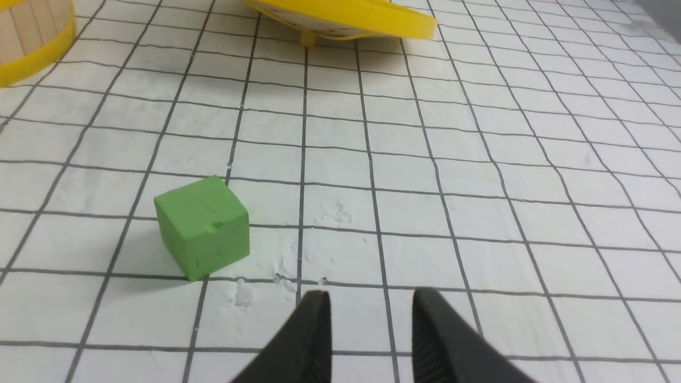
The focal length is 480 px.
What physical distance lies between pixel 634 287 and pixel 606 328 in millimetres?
44

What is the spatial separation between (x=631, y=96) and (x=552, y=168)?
0.619ft

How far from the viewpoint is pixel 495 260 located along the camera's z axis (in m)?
0.29

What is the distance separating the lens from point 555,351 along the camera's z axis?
0.25 m

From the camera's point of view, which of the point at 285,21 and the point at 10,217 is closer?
the point at 10,217

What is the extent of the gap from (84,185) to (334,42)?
0.27 metres

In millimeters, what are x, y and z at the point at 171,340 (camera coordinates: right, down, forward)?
(-84, 65, 227)

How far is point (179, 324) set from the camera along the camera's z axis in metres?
0.23

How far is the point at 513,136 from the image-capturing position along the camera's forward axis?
0.40 m

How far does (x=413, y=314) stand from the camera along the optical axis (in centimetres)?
11.0

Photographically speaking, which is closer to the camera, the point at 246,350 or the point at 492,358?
the point at 492,358

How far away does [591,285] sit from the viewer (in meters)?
0.29

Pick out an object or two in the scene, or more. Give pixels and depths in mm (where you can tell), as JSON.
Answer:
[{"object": "lid", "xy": [346, 15]}, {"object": "steamer", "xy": [32, 36], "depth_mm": 350}]

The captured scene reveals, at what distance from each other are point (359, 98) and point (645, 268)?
241mm

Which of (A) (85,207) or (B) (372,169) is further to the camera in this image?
(B) (372,169)

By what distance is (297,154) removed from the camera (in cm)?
33.9

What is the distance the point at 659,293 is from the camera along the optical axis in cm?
29.5

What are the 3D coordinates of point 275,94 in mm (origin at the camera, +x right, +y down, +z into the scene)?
(-61, -85, 389)
